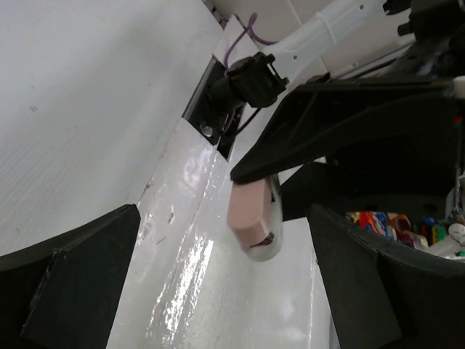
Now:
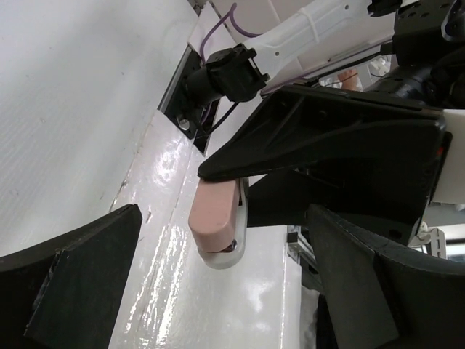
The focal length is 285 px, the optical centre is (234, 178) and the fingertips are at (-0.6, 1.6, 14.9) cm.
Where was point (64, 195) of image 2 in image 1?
[93, 194]
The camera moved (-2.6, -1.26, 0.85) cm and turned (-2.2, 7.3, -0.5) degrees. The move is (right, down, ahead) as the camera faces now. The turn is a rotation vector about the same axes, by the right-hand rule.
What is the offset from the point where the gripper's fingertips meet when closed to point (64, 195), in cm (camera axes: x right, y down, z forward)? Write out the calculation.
Same point in image 1: (93, 194)
Lens distortion: small
Corrected for the turn = (93, 194) rotated by (2.2, -7.3, 0.5) degrees = (45, 182)
Shift in x = 45 - 64 = -19 px
Pixels from centre = 45 - 234 = -189 px
Depth = (focal length × move right - pixels from centre × move ahead) / shift = (285 × (-2.6) - (-189) × 0.85) / (-19) = (-741 - (-160.65)) / (-19) = -580.35 / (-19) = 30.5 cm
Right of the camera ≈ -18.4 cm
Down from the camera ≈ 1.8 cm
From the fingertips = (right, down, depth) - fingertips = (-18.4, 1.8, 30.5) - (-0.6, 1.6, 14.9) = (-17.8, 0.2, 15.6) cm
Between the fingers? no
